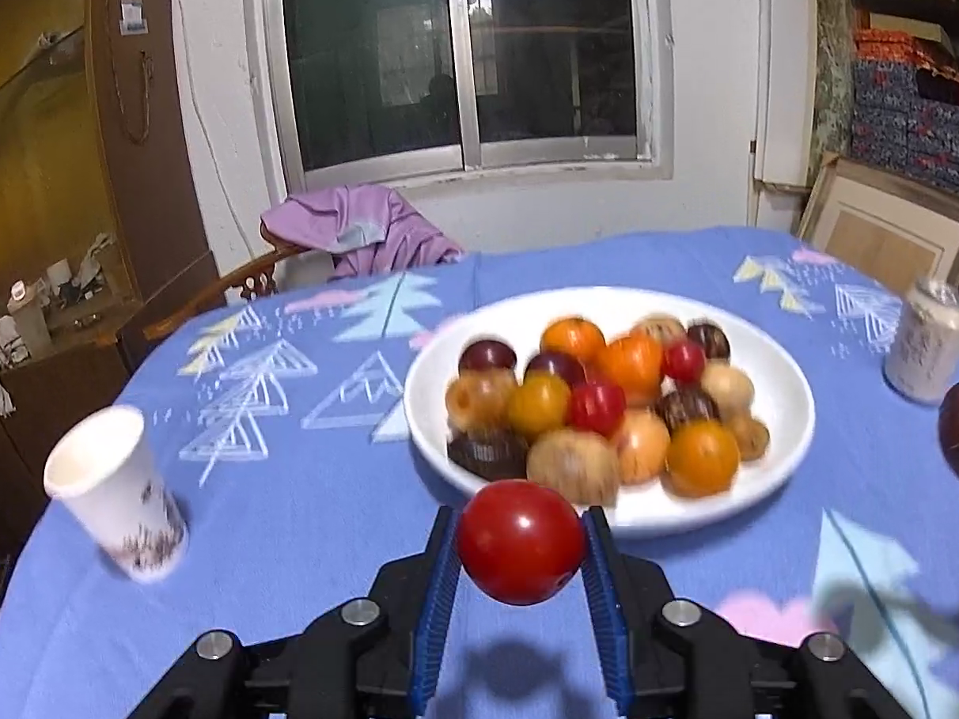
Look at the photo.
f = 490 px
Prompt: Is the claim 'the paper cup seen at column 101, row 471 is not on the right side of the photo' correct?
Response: Yes.

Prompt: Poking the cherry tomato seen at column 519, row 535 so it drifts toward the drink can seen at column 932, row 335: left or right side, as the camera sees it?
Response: Left.

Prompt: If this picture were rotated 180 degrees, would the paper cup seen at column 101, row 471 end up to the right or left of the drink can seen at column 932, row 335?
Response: Right.

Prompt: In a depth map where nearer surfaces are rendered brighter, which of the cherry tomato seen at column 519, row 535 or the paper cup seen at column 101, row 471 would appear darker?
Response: The paper cup.

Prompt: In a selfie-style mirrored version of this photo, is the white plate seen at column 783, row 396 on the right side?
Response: No.

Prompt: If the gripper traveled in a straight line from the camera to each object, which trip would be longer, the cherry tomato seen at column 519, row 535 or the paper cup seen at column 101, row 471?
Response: The paper cup.

